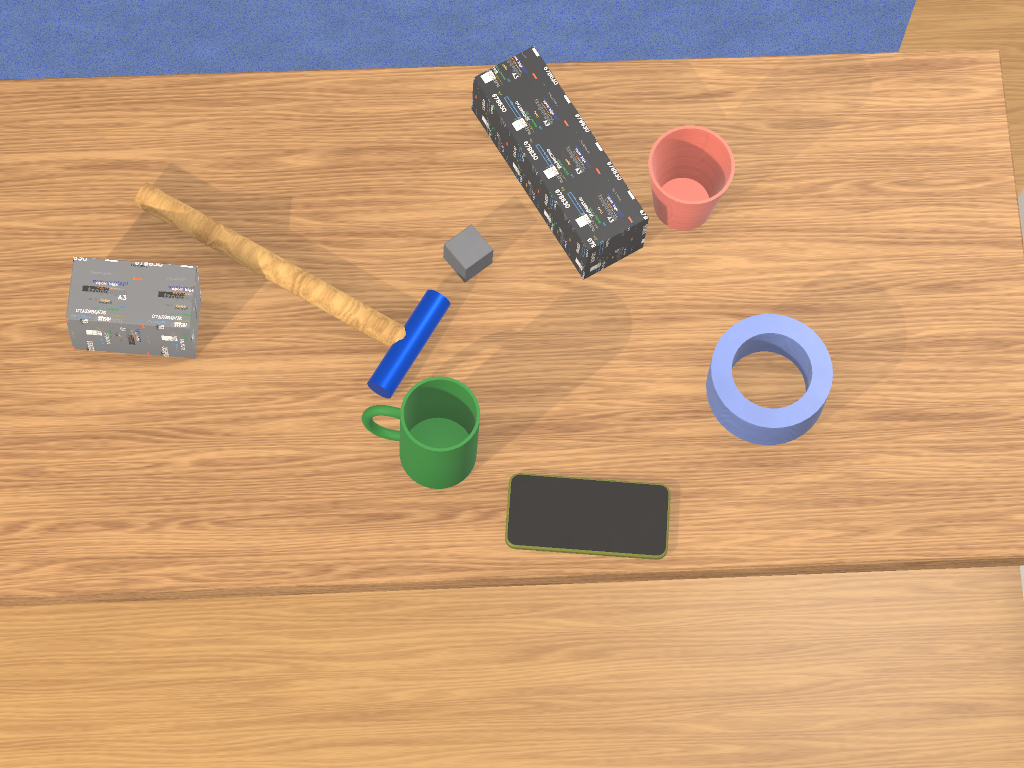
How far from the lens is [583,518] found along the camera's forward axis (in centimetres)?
292.1

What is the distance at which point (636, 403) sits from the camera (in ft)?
9.753

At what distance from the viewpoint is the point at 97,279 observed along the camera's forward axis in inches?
114.63

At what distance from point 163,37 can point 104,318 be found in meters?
0.769

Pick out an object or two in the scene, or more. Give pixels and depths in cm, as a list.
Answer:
- hammer (310,288): 297.4 cm
- mug (433,431): 295.0 cm

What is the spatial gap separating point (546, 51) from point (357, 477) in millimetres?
900

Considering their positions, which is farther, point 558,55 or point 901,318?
point 558,55

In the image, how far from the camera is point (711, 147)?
2.994 meters

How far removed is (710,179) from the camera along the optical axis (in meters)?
3.031

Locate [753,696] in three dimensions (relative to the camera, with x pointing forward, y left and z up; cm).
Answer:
(349.7, -27.0, -34.9)

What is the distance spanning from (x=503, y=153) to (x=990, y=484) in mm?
568

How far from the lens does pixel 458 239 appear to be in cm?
298.9

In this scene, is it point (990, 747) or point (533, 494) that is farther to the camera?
point (990, 747)

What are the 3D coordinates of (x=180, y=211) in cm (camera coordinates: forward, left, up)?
(299.6, 31.7, 16.5)

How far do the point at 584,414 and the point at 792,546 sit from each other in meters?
0.233

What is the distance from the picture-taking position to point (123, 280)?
2912 millimetres

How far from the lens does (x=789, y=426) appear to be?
292.0 cm

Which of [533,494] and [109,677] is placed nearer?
[533,494]
